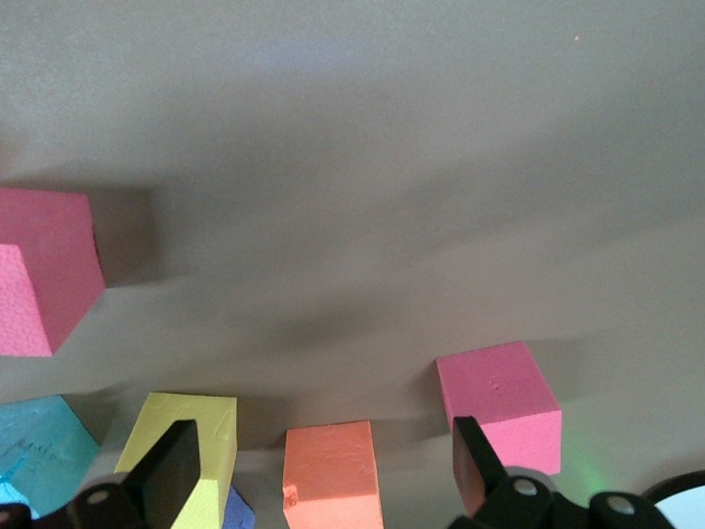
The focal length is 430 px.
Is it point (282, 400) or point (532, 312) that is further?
point (282, 400)

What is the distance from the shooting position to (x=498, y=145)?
0.222 metres

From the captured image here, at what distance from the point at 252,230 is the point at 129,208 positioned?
6.6 cm

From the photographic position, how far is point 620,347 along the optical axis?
295mm

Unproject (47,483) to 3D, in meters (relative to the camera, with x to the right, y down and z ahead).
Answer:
(-0.195, 0.140, 0.275)

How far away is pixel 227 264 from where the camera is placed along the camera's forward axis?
0.825 feet

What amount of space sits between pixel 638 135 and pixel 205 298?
256 millimetres

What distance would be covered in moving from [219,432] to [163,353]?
0.063m

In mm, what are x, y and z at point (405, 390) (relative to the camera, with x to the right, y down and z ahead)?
(38, 90, 308)

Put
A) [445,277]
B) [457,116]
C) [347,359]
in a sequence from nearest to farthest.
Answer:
1. [457,116]
2. [445,277]
3. [347,359]

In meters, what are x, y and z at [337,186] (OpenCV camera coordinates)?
(-0.008, -0.041, 0.230)

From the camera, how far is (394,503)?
1.237 feet

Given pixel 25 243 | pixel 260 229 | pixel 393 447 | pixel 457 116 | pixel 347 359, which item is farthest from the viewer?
pixel 393 447

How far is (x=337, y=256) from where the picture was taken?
252 millimetres

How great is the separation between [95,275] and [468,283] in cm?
21.7

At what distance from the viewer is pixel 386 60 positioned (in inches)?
7.90

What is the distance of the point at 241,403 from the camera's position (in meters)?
0.308

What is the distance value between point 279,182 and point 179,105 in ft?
0.195

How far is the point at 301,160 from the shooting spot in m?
0.222

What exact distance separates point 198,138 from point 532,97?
0.166 meters

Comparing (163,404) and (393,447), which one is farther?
(393,447)

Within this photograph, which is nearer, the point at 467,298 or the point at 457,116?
the point at 457,116

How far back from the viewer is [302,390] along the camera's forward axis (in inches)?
11.96
